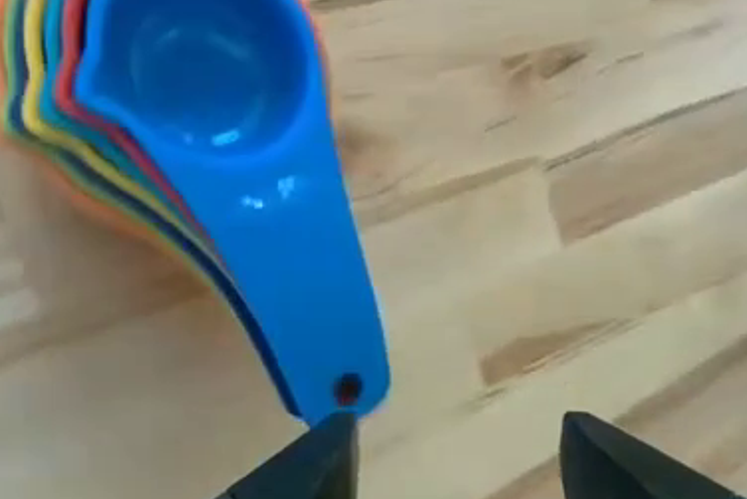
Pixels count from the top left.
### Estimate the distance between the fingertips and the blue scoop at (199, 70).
The gap is 11.8cm.

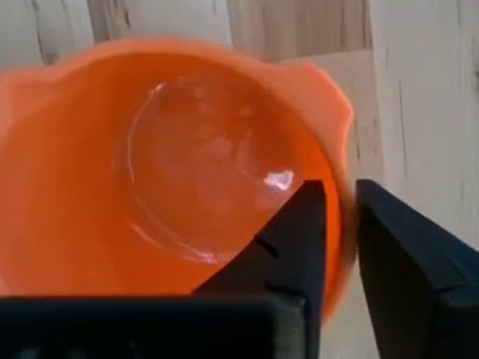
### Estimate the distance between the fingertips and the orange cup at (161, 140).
The gap is 6.6cm.

